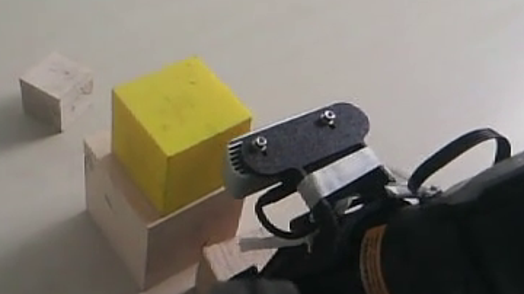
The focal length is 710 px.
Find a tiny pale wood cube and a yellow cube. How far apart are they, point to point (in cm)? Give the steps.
Tiny pale wood cube: pixel (56, 85), depth ≈ 54.9 cm
Yellow cube: pixel (178, 117), depth ≈ 41.3 cm
Offset in the image plane ≈ 11.1 cm
Depth offset = 54.9 − 41.3 = 13.6 cm
Straight-line distance = √(offset in the image plane² + depth offset²) = √(11.1² + 13.6²) = 17.6 cm
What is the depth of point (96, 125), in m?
0.577
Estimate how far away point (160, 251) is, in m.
0.462
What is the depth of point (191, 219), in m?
0.458
